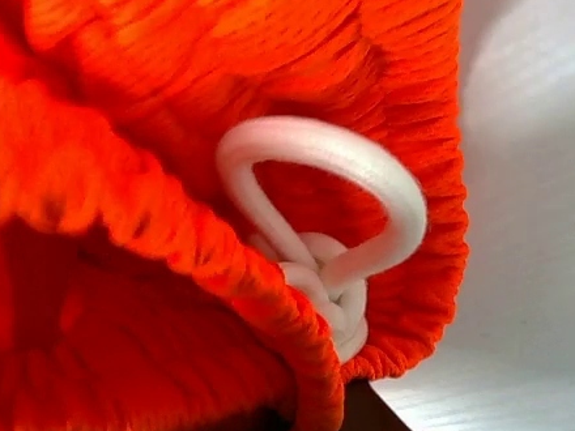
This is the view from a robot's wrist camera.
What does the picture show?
A close-up of gathered, bright orange-red fabric with a knotted white cord loop, next to a pale surface.
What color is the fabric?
Bright orange-red
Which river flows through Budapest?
The Danube
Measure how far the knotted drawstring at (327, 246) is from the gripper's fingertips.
4.6 centimeters
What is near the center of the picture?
It is a loop of thick cord tied in a knot.
